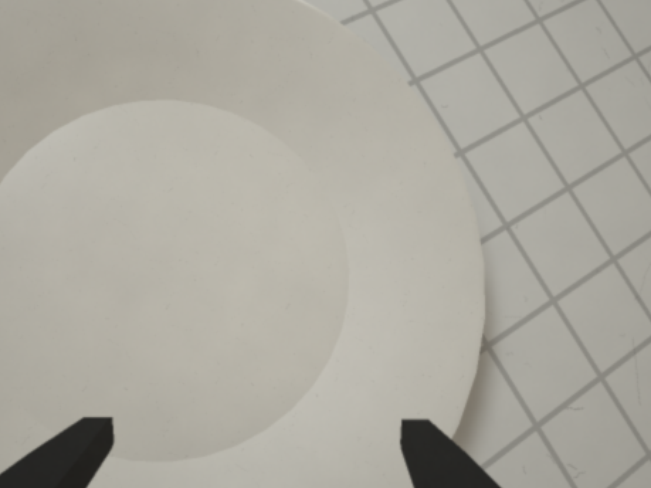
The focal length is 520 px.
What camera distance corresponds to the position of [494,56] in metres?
0.287

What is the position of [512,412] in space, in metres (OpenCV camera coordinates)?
(0.087, 0.078, 0.242)

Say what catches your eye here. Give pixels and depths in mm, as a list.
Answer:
- plate [155, 280]: 216 mm

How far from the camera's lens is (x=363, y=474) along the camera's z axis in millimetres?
205

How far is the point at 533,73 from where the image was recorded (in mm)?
291

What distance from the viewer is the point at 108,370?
0.203 m

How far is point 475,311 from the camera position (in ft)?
0.744

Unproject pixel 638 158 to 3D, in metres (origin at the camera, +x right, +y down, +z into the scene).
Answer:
(0.170, -0.046, 0.293)

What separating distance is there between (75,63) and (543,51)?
238 millimetres

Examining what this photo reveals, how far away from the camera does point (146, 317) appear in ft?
0.693

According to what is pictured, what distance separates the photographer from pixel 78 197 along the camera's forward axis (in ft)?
0.710

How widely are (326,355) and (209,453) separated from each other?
0.063 metres

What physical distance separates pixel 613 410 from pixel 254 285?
0.602ft

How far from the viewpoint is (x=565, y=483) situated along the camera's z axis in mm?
240

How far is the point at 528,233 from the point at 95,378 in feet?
0.694
